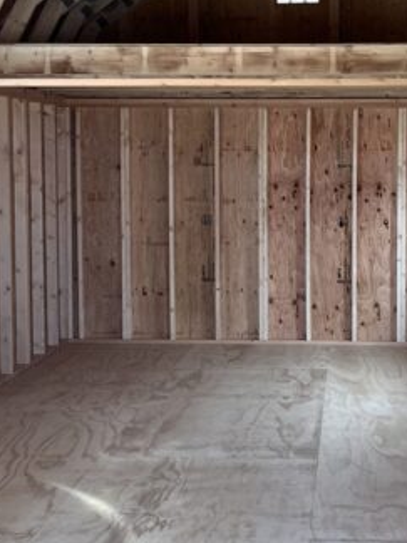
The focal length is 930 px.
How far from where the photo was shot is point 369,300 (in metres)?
9.62

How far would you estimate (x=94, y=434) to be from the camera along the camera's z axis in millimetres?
6637

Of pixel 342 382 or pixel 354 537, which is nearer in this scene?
pixel 354 537

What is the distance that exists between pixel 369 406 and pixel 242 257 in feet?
9.79

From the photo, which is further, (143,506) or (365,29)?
(365,29)

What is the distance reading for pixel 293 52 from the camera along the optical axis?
23.6ft

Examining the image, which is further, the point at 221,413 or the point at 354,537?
the point at 221,413

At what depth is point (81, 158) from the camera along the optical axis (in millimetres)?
9912

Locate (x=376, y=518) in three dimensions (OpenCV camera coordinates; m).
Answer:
(0.90, 1.29, 4.84)

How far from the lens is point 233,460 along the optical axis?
5.96 meters

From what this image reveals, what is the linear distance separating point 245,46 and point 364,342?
12.2 feet

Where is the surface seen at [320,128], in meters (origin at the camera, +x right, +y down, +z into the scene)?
(1.21, -1.47, 9.48)

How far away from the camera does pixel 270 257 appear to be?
31.9 feet

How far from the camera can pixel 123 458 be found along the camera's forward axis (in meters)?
6.09

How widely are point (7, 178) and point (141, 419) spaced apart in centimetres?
260

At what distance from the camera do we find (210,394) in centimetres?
766

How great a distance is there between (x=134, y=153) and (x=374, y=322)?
3.06 metres

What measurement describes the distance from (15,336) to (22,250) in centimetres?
78

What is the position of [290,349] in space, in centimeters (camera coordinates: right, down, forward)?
(89, 79, 943)

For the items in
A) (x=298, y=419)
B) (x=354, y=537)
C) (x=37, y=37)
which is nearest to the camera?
(x=354, y=537)

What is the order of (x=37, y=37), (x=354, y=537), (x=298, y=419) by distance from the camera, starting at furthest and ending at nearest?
(x=37, y=37) > (x=298, y=419) > (x=354, y=537)

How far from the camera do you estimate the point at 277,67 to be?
7.24 m

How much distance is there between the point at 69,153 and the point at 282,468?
512cm
